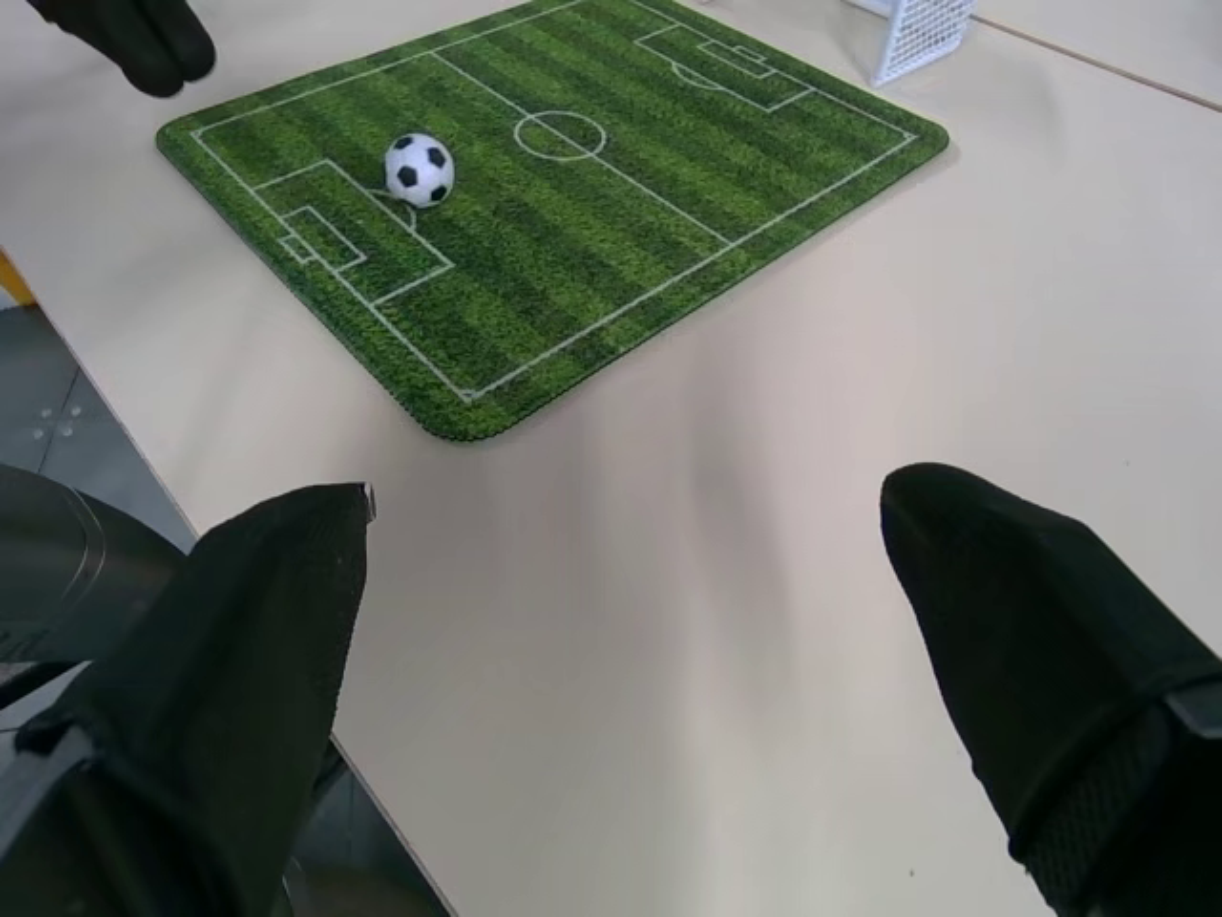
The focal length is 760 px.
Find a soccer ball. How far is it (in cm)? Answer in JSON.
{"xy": [417, 170], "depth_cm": 25.1}
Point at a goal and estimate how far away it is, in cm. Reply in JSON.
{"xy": [917, 35], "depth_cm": 32.7}
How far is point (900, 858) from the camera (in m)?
0.14
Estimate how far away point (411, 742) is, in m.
0.15
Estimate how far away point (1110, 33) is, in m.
0.36
